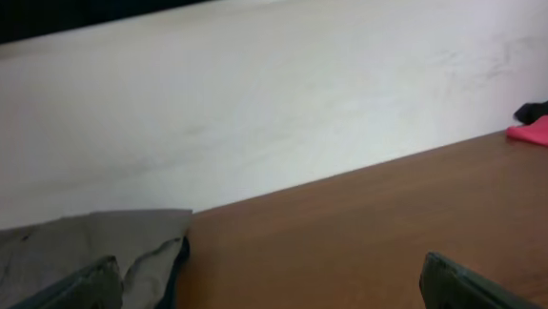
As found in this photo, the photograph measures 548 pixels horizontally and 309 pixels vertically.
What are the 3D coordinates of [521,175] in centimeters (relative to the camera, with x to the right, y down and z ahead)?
(41.7, 3.6, 51.5)

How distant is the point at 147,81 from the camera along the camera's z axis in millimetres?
560

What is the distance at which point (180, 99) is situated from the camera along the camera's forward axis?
57.8 cm

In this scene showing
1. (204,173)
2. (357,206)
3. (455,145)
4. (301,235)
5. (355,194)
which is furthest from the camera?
(455,145)

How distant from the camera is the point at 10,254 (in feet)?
1.329

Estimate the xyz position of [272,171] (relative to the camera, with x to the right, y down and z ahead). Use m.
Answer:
(-0.004, 0.035, 0.648)

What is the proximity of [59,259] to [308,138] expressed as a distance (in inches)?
18.13

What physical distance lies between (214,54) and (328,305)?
448 millimetres

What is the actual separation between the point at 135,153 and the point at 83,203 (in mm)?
148

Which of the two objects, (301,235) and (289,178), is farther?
(289,178)

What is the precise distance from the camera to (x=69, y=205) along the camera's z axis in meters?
0.597

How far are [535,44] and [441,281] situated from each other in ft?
2.721

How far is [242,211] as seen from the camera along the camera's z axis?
23.54 inches

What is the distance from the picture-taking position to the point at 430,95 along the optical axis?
26.03 inches

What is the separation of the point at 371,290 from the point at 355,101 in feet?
1.287

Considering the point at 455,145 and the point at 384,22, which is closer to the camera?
the point at 384,22

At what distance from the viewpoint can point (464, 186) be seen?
520 mm

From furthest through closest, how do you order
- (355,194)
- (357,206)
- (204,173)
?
(204,173) → (355,194) → (357,206)

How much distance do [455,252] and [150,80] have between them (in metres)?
0.548

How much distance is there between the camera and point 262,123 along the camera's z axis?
0.617 metres

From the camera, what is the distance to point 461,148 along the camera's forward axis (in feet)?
2.189

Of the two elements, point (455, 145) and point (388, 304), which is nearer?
point (388, 304)

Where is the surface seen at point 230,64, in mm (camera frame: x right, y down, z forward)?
(-81, -166, 575)
